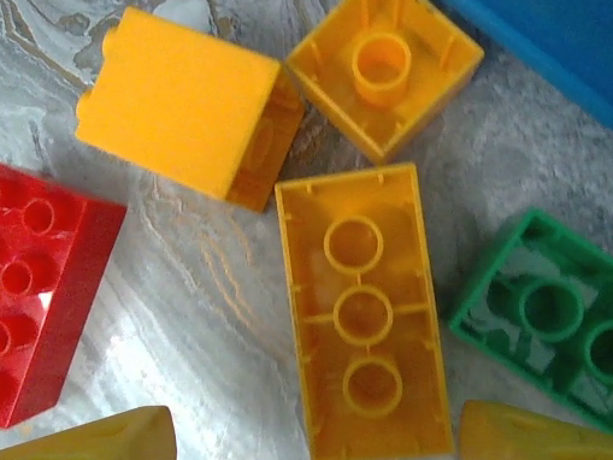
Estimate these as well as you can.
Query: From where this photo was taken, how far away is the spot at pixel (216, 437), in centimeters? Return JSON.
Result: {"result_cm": 12.9}
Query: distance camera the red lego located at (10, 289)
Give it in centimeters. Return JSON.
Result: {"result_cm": 11.6}
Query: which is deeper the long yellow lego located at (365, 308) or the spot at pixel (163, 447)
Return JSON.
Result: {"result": "long yellow lego located at (365, 308)"}
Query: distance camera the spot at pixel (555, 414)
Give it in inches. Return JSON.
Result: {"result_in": 4.6}
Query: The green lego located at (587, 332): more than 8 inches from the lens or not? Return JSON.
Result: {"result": false}
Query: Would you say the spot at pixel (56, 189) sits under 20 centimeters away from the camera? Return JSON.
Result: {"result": true}
